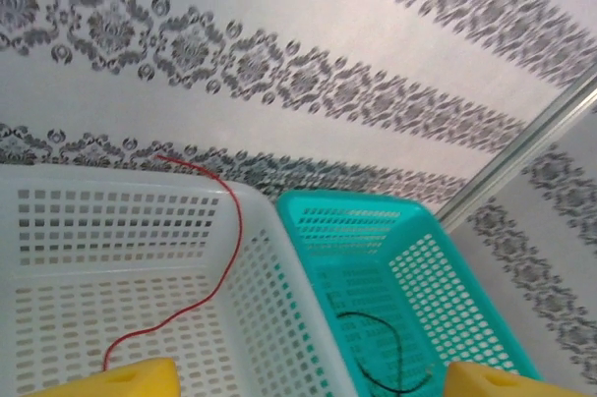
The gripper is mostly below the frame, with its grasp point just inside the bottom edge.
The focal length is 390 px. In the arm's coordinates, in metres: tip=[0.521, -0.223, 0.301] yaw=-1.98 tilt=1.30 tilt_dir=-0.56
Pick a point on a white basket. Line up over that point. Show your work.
White basket: at (98, 295)
Going straight down, the gripper lands: below the picture
Offset right in the picture ≈ -0.076 m
Offset up in the picture ≈ 0.175 m
Picture right, in the arm's axes = (cos(yaw), sin(yaw)) = (cos(-1.98), sin(-1.98)) = (-0.398, -0.917)
Picture up, in the arm's axes = (-sin(yaw), cos(yaw)) = (0.917, -0.398)
Move = offset right × picture right + offset up × picture up = -0.076 × (-0.398, -0.917) + 0.175 × (0.917, -0.398) = (0.191, 0.000) m
New position = tip + move = (0.521, -0.223) + (0.191, 0.000) = (0.712, -0.223) m
Length of the move = √(0.191² + 0.000²) = 0.191 m
Lined up before moving (within 0.02 m)? 0.191 ≥ 0.02, so no
